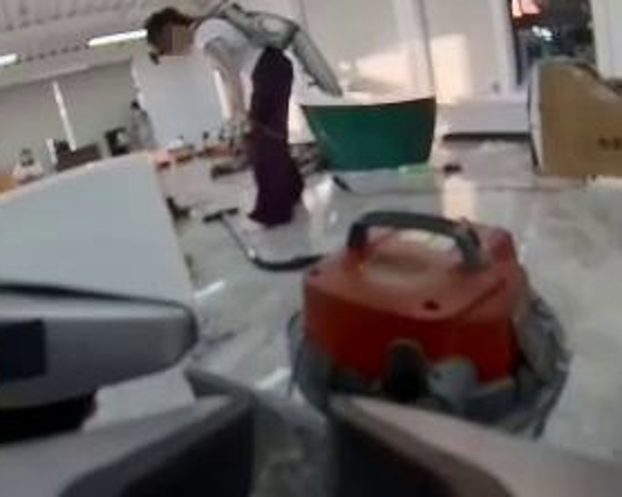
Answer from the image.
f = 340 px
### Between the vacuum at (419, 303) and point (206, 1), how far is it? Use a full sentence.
A straight line from point (206, 1) to the vacuum at (419, 303) would be 6.43 m long.

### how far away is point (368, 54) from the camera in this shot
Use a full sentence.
The z-distance from the camera to point (368, 54) is 3.65 m.

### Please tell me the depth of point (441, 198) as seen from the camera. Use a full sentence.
From the viewpoint of this photo, point (441, 198) is 1.78 m away.

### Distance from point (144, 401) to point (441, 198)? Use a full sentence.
From point (441, 198) to point (144, 401) it is 1.67 m.

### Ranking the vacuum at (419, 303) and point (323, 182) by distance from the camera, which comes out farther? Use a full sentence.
As for the vacuum at (419, 303) and point (323, 182), the farther away is point (323, 182).

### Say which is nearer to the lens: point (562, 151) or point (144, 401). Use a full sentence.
Point (562, 151) and point (144, 401) differ in depth, and the closer of them is point (144, 401).

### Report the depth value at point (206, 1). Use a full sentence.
The camera is separated from point (206, 1) by 4.73 m.

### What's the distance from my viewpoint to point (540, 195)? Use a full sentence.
The image puts point (540, 195) at a depth of 1.55 m.

